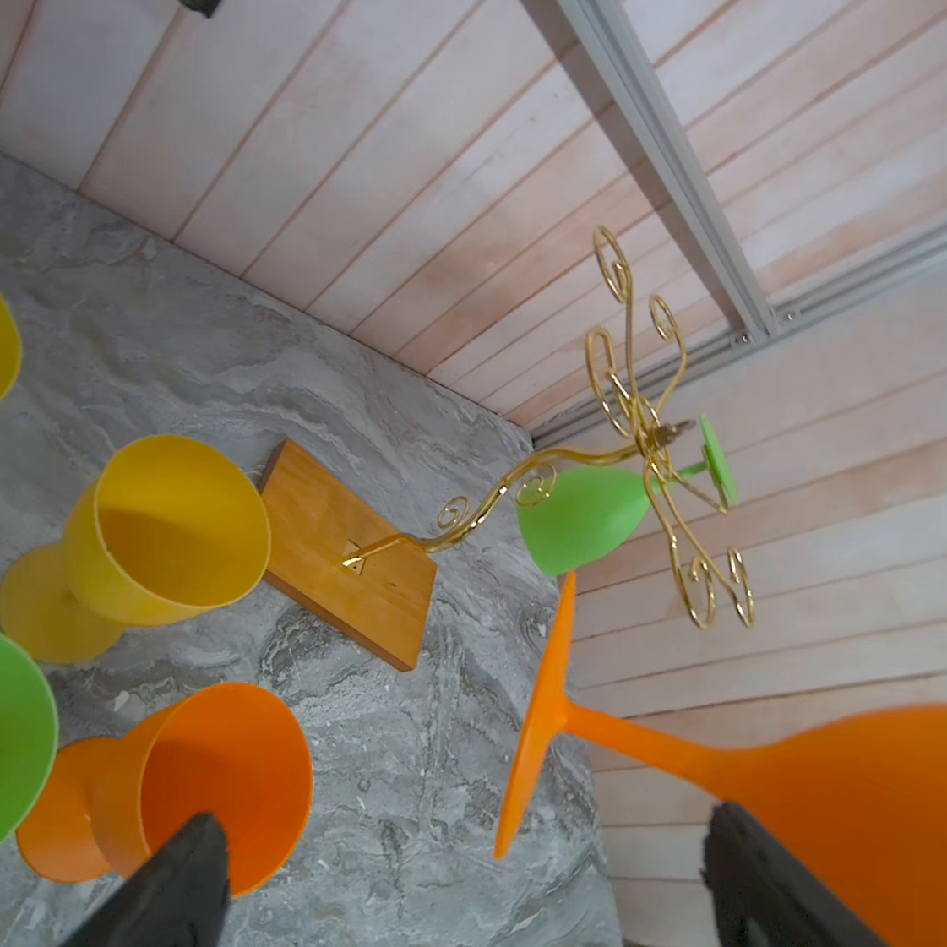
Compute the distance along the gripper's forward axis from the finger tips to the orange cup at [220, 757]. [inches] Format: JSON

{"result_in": 6.4}

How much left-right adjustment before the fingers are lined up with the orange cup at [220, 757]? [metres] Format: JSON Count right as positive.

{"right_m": -0.131}

